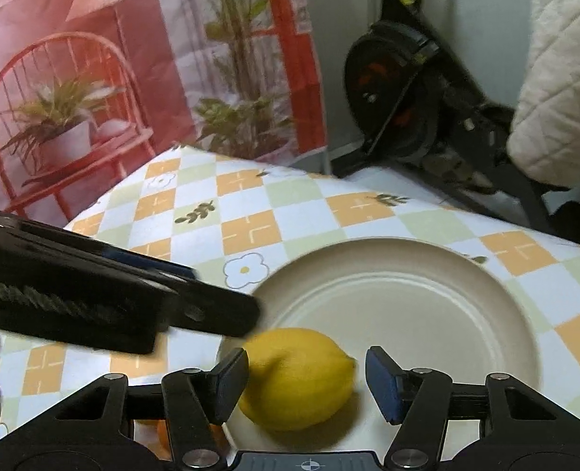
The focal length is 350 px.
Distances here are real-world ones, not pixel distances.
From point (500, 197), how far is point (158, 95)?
109.7 cm

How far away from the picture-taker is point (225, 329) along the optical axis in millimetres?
135

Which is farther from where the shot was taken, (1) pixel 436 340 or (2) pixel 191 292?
(1) pixel 436 340

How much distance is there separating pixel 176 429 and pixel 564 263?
1.031ft

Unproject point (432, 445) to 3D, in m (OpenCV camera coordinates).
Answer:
(0.027, 0.040, 0.055)

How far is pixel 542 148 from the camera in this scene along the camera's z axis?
488 millimetres

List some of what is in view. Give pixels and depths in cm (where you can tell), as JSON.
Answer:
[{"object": "blanket", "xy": [579, 63]}, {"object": "bike", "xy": [408, 96], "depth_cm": 100.9}, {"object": "lemon", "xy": [297, 379], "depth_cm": 13.5}, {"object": "table", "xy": [275, 225], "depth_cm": 34.4}, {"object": "plate", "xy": [441, 301], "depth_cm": 22.9}]

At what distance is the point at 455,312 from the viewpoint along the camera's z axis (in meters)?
0.219

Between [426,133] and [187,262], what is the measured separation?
94.2 centimetres

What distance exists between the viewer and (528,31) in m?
0.760

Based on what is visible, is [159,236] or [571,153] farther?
[571,153]

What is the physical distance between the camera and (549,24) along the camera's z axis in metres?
0.394

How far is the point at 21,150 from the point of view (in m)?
0.684

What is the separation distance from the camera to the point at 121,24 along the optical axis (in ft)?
2.187

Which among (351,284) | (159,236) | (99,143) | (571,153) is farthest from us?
(99,143)

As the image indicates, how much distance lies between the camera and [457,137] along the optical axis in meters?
0.947

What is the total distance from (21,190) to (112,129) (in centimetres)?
29.6

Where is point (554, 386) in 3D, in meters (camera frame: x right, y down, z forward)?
(0.169, 0.092, 0.165)
